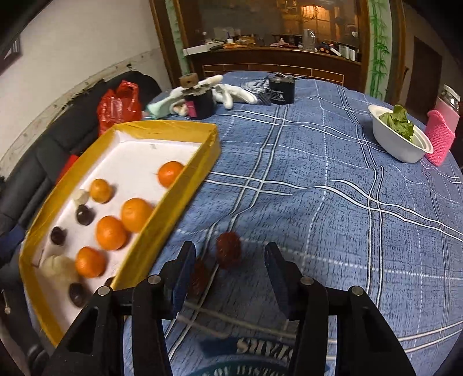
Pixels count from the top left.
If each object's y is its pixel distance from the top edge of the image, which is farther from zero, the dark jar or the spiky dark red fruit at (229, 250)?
the spiky dark red fruit
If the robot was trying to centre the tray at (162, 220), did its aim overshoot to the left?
no
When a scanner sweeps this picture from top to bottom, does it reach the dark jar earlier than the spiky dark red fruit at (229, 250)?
yes
